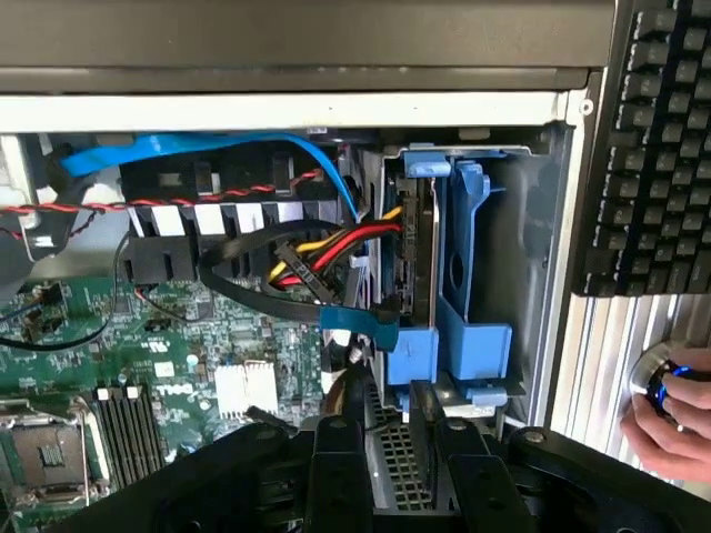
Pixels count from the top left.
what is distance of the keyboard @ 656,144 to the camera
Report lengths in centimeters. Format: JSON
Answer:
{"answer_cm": 30.4}
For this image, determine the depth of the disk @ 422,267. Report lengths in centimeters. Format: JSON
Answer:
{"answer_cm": 18.4}
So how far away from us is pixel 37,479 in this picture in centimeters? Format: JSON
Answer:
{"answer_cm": 34.6}
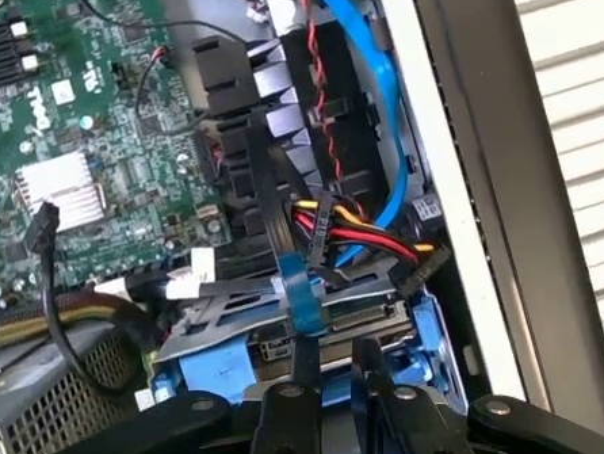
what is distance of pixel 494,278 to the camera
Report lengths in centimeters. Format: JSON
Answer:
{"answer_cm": 19.3}
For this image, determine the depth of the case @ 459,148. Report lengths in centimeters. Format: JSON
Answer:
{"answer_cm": 18.7}
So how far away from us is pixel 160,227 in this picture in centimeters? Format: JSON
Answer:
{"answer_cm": 34.2}
